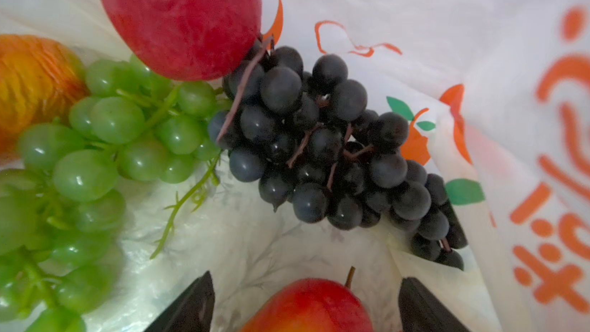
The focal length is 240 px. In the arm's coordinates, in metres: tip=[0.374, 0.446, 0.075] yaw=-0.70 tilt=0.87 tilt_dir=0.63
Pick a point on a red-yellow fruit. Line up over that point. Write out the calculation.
Red-yellow fruit: pixel (294, 328)
Going straight down, the gripper lands at: (299, 288)
Offset right in the image ≈ -0.004 m
Offset up in the image ≈ -0.012 m
Image right, in the arm's axes = (cos(yaw), sin(yaw)) = (cos(-0.70), sin(-0.70)) = (0.765, -0.644)
Image up, in the arm's axes = (-sin(yaw), cos(yaw)) = (0.644, 0.765)
Move = offset right · image right + offset up · image up = -0.004 · (0.765, -0.644) + (-0.012) · (0.644, 0.765) = (-0.011, -0.007) m
New position = tip + move = (0.374, 0.446) + (-0.011, -0.007) = (0.363, 0.439) m
Length of the move = √((-0.011)² + (-0.007)²) = 0.013 m
Lined up already (within 0.02 m)? 0.013 < 0.02, so yes
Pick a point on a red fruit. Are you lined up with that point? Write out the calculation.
Red fruit: pixel (178, 9)
Going straight down, the gripper lands at: (299, 288)
Offset right in the image ≈ -0.057 m
Offset up in the image ≈ 0.084 m
Image right, in the arm's axes = (cos(yaw), sin(yaw)) = (cos(-0.70), sin(-0.70)) = (0.765, -0.644)
Image up, in the arm's axes = (-sin(yaw), cos(yaw)) = (0.644, 0.765)
Move = offset right · image right + offset up · image up = -0.057 · (0.765, -0.644) + 0.084 · (0.644, 0.765) = (0.010, 0.101) m
New position = tip + move = (0.374, 0.446) + (0.010, 0.101) = (0.384, 0.547) m
Length of the move = √(0.010² + 0.101²) = 0.101 m
Lined up (within 0.02 m)? 0.101 ≥ 0.02, so no
